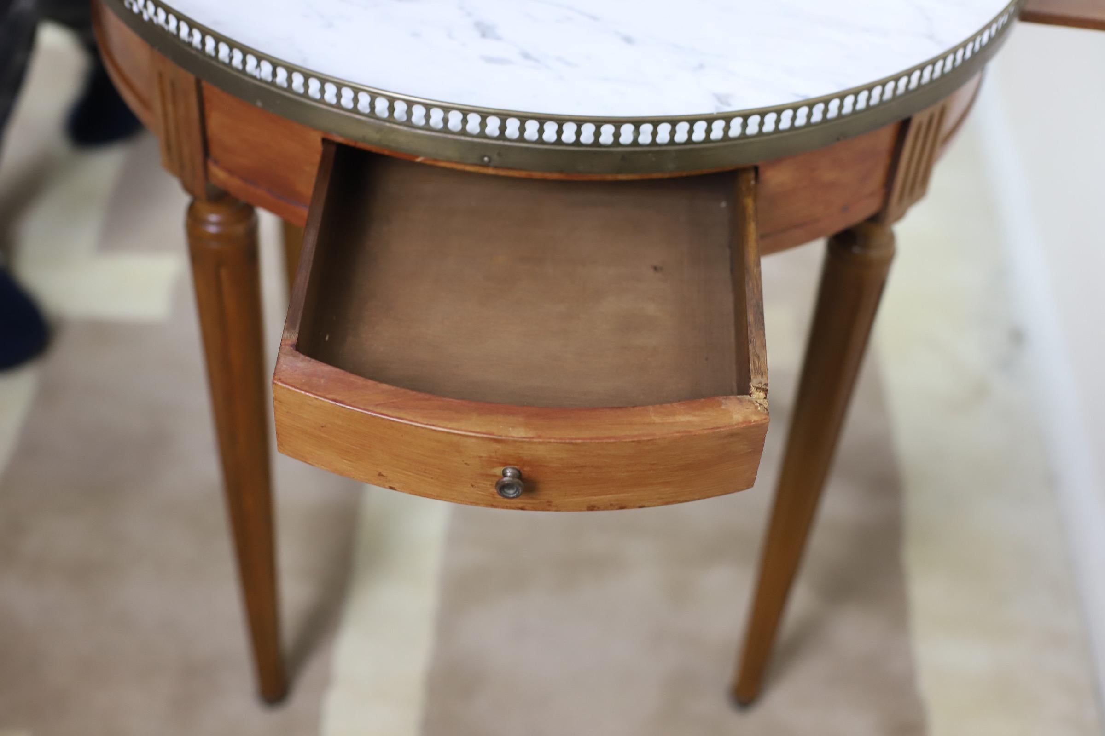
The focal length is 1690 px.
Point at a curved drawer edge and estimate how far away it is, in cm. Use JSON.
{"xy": [528, 444], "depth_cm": 94.1}
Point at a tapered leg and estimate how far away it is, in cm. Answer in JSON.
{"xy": [240, 411], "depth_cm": 125.3}
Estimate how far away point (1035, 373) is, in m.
1.815
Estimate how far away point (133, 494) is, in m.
1.618
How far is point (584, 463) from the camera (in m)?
0.954
